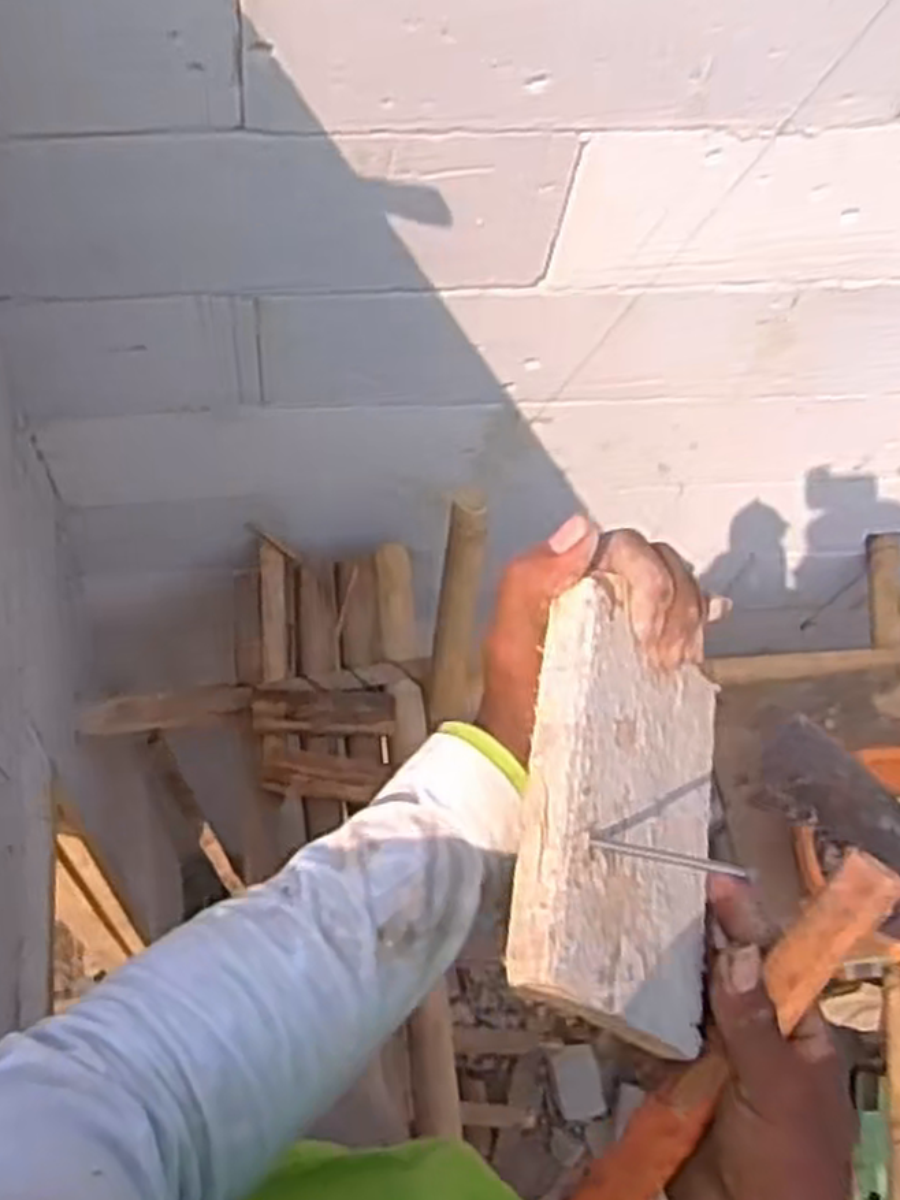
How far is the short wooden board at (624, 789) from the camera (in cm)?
42.4
